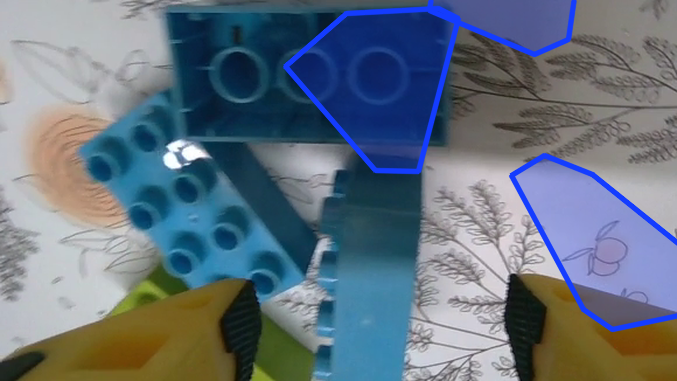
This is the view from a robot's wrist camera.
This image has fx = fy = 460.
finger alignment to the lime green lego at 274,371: 1.3 inches to the left and 2.3 inches down.
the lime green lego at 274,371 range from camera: 5.6 inches.
